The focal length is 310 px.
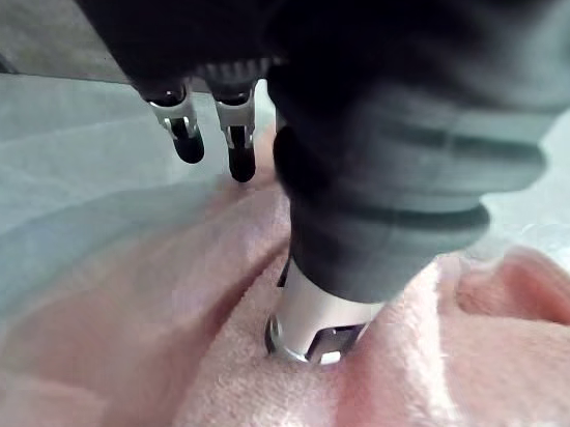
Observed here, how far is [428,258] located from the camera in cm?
6.8

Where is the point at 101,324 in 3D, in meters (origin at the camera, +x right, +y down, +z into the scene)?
(-0.082, 0.050, 0.140)

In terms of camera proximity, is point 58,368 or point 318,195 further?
point 58,368

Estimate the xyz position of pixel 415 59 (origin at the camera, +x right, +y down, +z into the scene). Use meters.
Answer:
(0.019, -0.022, 0.046)

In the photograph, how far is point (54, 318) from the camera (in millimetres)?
137

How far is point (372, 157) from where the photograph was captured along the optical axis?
55mm

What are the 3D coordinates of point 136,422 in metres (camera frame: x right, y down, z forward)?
(-0.056, 0.079, 0.117)

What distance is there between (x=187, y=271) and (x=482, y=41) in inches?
5.40

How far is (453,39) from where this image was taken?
0.044 m

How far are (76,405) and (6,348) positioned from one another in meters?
0.042

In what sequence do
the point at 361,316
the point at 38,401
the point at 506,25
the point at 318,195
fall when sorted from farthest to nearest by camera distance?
the point at 38,401 > the point at 361,316 > the point at 318,195 > the point at 506,25

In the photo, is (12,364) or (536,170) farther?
(12,364)

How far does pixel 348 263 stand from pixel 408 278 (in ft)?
0.047

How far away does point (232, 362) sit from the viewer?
9.9 centimetres

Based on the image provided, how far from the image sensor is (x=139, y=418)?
11.7cm

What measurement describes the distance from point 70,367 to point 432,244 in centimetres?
15.1

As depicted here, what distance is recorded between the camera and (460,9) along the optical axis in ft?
0.136

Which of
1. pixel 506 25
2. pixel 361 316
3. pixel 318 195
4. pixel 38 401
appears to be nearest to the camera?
pixel 506 25

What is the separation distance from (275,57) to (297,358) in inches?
3.23

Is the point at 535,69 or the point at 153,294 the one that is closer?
the point at 535,69

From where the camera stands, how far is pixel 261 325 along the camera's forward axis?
10.8cm

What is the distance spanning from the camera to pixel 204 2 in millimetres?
64

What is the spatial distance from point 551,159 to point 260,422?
7.50 inches
